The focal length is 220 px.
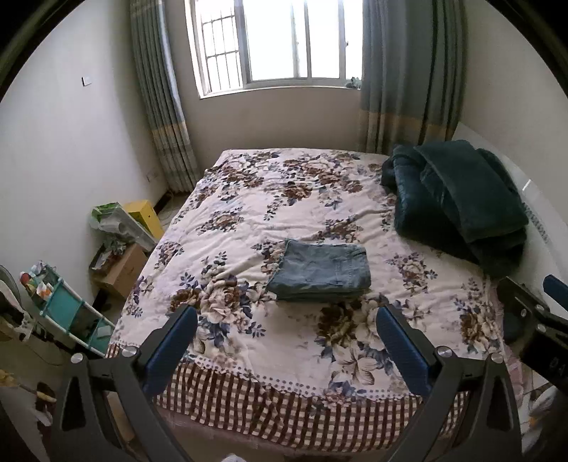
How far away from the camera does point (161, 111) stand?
148.6 cm

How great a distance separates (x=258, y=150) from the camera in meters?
1.623

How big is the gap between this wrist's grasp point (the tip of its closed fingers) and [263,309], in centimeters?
63.3

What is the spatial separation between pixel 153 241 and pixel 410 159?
193.5cm

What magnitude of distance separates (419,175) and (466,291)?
613 mm

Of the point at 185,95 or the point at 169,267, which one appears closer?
the point at 169,267

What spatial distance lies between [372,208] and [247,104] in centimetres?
136.7

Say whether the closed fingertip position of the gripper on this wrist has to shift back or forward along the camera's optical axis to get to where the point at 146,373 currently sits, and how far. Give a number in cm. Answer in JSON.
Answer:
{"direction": "back", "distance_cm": 6.3}

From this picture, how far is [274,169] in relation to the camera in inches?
54.50

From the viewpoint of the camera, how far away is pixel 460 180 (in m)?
0.749

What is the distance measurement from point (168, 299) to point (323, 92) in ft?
5.718

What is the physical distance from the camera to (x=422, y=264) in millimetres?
819

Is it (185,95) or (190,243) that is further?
(185,95)

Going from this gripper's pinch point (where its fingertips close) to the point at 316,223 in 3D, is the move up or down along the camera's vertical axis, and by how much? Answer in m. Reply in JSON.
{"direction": "up", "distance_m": 0.117}

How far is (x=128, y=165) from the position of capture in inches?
59.93

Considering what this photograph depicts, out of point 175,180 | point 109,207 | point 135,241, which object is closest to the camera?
point 109,207

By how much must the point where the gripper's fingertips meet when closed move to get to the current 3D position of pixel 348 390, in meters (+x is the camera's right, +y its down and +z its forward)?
(0.188, 0.405, 0.384)

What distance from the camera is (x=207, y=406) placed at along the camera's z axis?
481mm

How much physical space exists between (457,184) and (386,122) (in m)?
0.969

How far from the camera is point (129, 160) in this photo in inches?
59.83

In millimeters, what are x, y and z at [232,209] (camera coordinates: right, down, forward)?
(-279, -165, 1119)

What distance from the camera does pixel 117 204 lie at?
1180 mm

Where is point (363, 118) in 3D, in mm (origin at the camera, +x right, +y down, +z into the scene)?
(617, -968, 1445)

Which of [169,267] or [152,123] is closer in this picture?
[169,267]

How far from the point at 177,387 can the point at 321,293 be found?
0.570 m

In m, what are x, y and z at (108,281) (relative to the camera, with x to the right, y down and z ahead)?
(-1.256, 0.285, 1.155)

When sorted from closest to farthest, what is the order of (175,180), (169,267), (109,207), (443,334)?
(443,334), (169,267), (109,207), (175,180)
